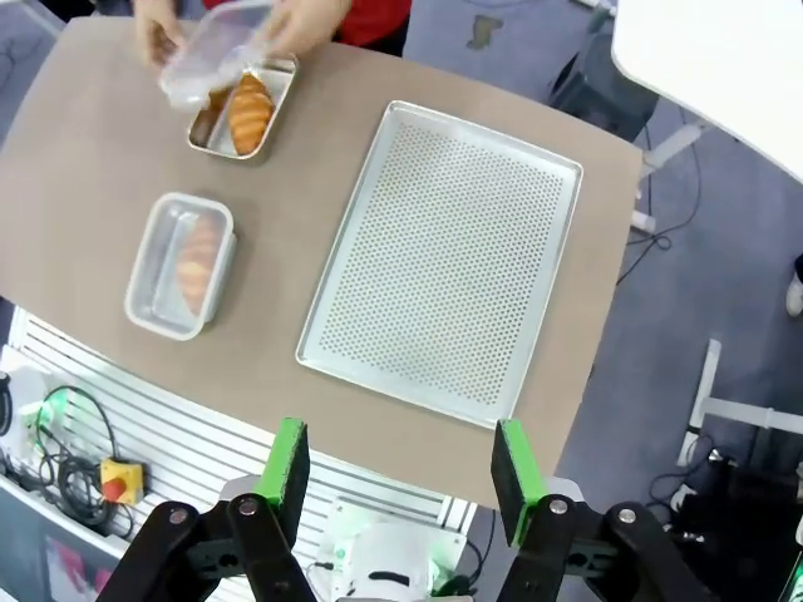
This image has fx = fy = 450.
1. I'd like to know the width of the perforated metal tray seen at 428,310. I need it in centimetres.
30.8 cm
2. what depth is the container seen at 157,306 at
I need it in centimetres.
Estimated at 61.0 cm.
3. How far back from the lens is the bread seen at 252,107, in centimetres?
I'd estimate 59.1 cm.
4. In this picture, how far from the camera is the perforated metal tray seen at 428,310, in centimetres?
Approximately 61.9 cm.
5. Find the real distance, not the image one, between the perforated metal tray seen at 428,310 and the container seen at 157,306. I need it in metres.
They're about 0.402 m apart.
